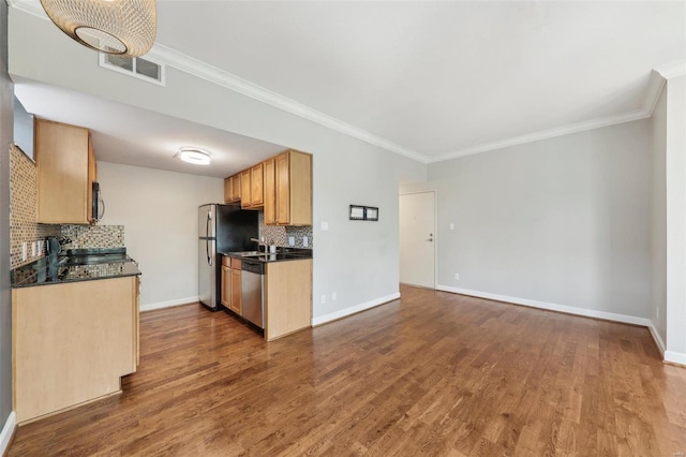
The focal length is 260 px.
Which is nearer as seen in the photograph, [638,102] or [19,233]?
[19,233]

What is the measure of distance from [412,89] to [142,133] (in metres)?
2.87

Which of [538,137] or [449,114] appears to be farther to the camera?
[538,137]

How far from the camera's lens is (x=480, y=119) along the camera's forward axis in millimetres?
3584

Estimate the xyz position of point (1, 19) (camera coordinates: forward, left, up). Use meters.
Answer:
(1.58, 2.10, 1.28)

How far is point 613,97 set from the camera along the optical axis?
2.98 metres

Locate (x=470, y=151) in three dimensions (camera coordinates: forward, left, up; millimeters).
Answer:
(4867, -2408, 1453)

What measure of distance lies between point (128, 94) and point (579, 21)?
3.49m

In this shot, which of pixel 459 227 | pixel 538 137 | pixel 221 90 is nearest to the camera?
pixel 221 90

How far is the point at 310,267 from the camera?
11.1ft

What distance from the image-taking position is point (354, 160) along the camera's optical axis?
3957 millimetres

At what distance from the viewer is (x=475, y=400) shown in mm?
1914

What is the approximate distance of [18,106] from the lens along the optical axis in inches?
78.5

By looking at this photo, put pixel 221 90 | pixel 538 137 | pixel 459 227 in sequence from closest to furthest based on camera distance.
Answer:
pixel 221 90
pixel 538 137
pixel 459 227

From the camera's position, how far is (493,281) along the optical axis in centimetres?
462

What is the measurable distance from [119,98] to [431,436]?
3273mm

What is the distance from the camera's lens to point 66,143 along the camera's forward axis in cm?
235

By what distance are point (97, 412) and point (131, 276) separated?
3.09 ft

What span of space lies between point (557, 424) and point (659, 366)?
1.71 metres

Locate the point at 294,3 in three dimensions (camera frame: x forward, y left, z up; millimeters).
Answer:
(1733, 329, 1516)

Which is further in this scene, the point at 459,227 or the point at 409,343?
the point at 459,227

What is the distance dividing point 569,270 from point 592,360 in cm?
182

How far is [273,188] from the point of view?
3463 millimetres
